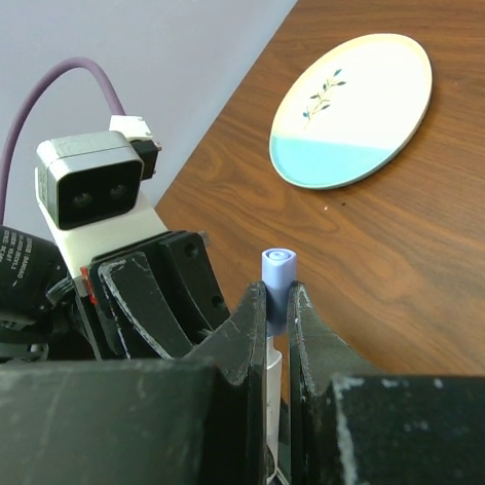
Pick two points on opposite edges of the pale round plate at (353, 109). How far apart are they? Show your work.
Actual span ≈ 20.5 cm
Opposite edges: (285, 178), (418, 45)
Span in pixels = √((418 − 285)² + (178 − 45)²) = 188 px
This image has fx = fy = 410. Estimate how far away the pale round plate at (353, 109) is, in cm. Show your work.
Depth = focal length × actual span / span in pixels = 410 × 20.5 / 188 = 44.7 cm
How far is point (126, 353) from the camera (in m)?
0.20
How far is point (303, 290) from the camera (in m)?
0.13
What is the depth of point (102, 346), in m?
0.21
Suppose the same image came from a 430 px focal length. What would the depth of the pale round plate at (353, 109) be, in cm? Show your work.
Depth = focal length × actual span / span in pixels = 430 × 20.5 / 188 = 46.9 cm
